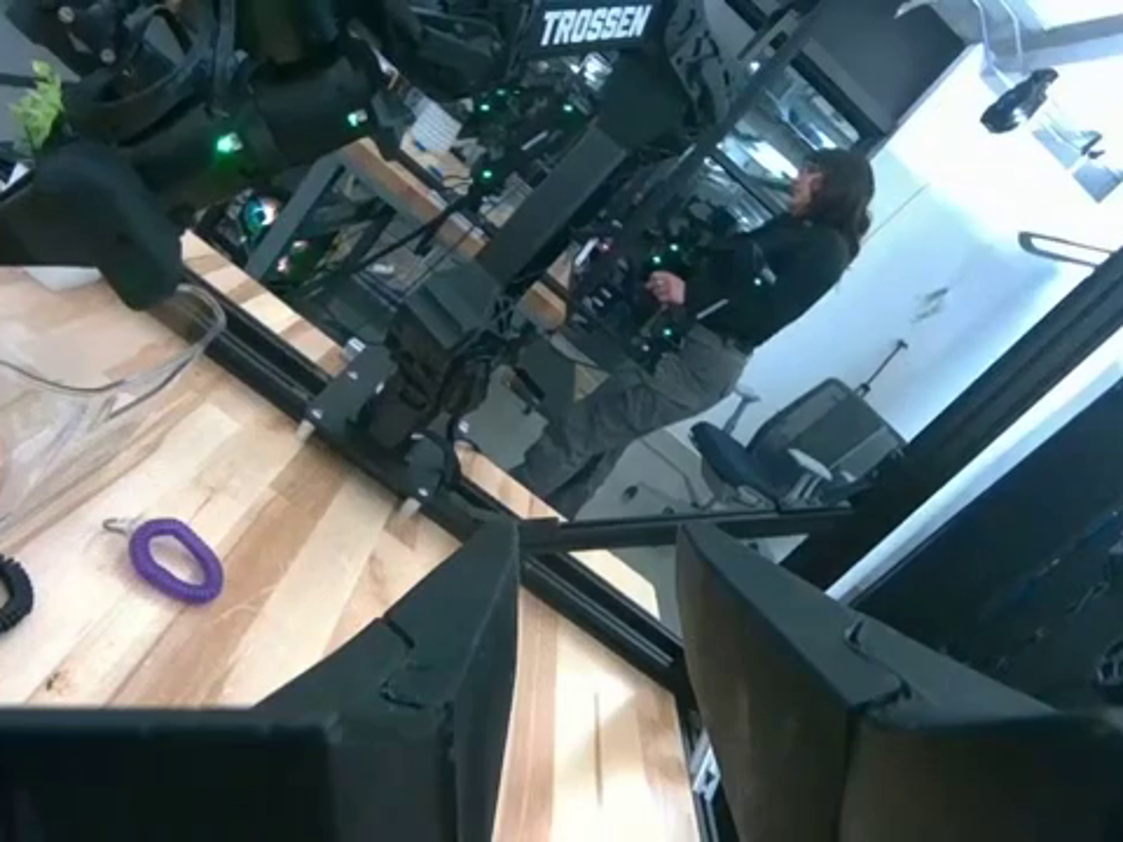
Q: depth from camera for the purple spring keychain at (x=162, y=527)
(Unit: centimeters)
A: Estimated at 43.6 cm.
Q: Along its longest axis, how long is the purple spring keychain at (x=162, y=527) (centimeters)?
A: Maybe 6.1 cm.
